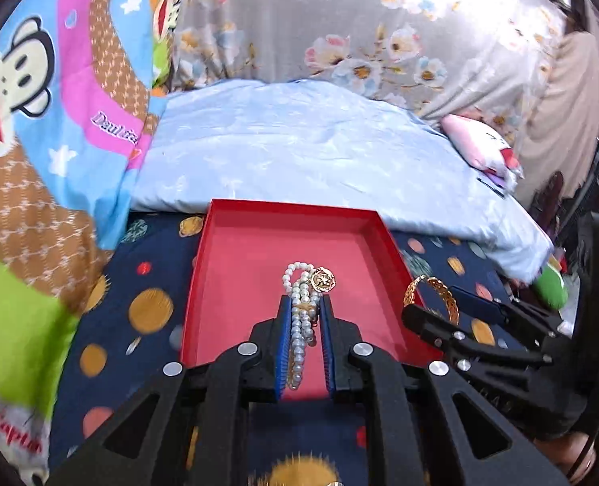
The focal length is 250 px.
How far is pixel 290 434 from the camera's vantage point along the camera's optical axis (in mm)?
173

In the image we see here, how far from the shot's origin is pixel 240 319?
0.251 meters

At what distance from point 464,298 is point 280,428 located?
0.637ft

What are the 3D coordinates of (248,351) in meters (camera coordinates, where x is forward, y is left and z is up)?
(0.074, 0.017, -0.035)

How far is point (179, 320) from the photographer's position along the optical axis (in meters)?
0.234

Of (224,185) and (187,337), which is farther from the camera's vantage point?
(224,185)

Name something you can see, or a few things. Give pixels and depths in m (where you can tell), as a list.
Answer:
- red tray (240, 266): 0.300 m
- pearl necklace (301, 322)

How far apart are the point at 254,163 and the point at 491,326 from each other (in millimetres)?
494

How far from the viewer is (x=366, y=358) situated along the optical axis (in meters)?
0.070

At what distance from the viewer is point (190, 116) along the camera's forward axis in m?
0.544

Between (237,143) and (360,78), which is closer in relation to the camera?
(237,143)

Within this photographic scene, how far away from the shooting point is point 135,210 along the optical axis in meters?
0.315

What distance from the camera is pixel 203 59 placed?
0.768m

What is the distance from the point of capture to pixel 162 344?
210 millimetres

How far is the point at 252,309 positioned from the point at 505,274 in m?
0.633

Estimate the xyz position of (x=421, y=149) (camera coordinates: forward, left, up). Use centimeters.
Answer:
(73.5, -42.0, 32.0)

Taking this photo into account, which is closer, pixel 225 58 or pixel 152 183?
pixel 152 183

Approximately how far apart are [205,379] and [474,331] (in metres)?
0.371
